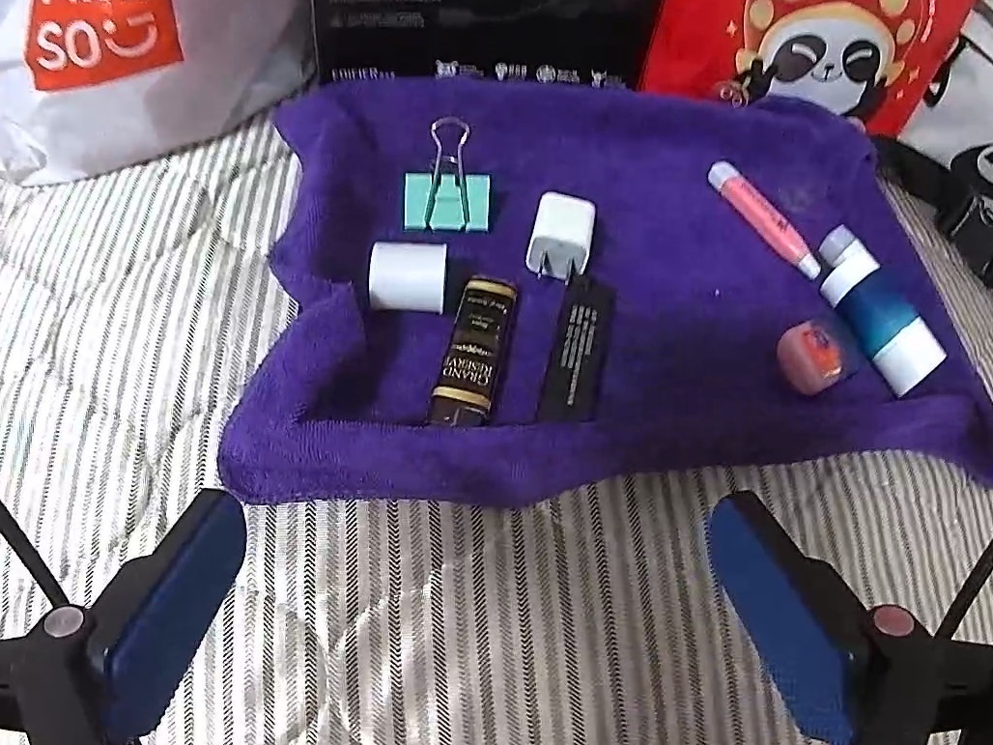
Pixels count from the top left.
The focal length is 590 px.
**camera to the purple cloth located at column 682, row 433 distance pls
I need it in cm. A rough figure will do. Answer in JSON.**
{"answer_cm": 21}

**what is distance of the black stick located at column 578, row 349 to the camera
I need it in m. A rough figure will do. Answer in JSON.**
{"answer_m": 0.25}

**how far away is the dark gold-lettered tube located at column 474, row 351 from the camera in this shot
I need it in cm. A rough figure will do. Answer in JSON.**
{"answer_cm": 24}

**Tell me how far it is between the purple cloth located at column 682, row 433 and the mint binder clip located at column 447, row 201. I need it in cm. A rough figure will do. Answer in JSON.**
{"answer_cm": 15}

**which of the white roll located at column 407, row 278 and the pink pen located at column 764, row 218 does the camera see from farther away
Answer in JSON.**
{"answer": "pink pen"}

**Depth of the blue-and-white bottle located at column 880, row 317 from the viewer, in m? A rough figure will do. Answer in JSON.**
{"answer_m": 0.24}

